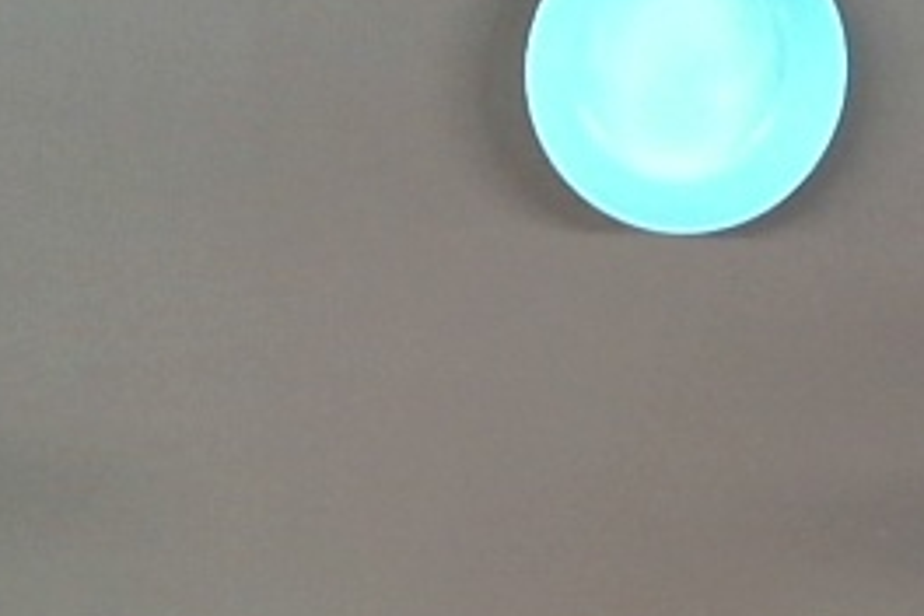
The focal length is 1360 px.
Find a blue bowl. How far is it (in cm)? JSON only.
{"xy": [687, 40], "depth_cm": 53.8}
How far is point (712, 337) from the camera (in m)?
0.578
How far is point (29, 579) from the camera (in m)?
0.607
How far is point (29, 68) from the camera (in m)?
0.540
